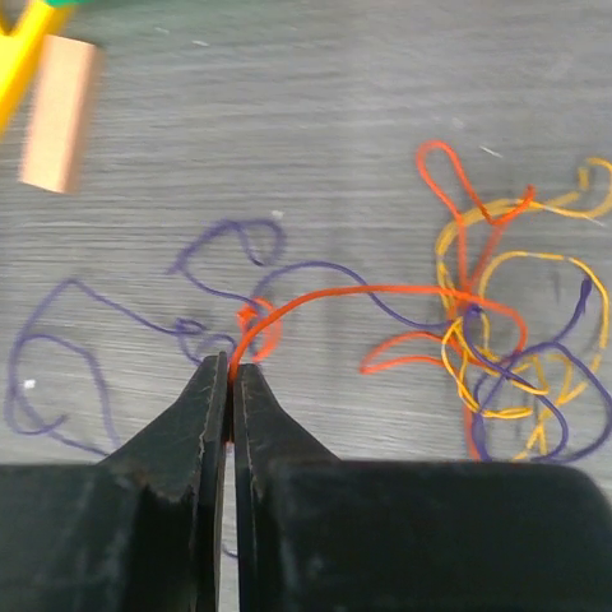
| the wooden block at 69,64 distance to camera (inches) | 10.8 |
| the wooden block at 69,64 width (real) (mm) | 29 |
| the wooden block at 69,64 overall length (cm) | 7.5 |
